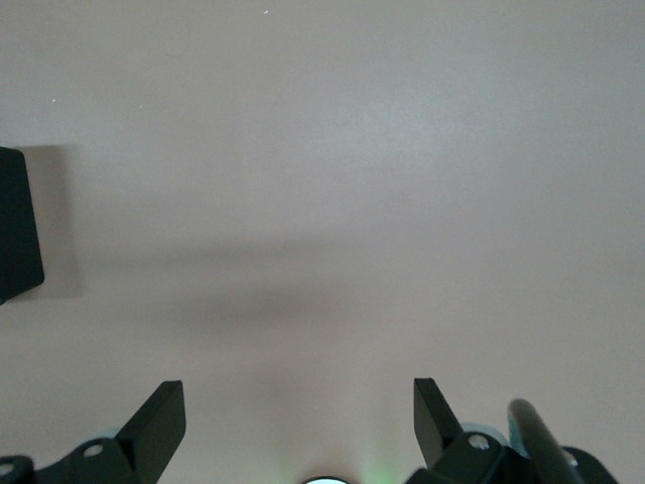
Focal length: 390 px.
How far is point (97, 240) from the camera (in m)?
0.651
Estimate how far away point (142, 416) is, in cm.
12.2
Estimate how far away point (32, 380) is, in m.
0.697
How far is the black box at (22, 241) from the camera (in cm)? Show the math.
Real span ~ 22.3 cm
Edge pixels: (22, 153), (22, 292)
Span in the image = 292 - 153 = 139 px
Depth = focal length * real span / span in the image = 390 * 22.3 / 139 = 62.6 cm
